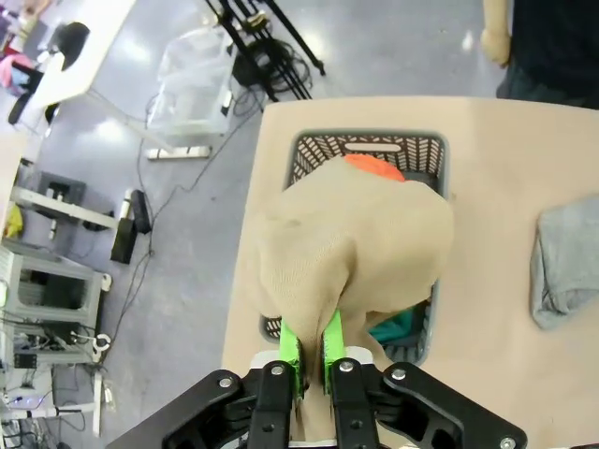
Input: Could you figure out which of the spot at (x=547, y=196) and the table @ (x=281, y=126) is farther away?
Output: the table @ (x=281, y=126)
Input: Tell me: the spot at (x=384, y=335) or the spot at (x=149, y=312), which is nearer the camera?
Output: the spot at (x=384, y=335)
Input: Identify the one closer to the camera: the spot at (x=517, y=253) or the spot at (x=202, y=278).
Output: the spot at (x=517, y=253)
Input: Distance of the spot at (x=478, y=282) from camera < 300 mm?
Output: no
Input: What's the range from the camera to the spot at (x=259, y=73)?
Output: 1512 mm
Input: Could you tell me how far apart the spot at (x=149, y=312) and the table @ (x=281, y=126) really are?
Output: 1513 mm
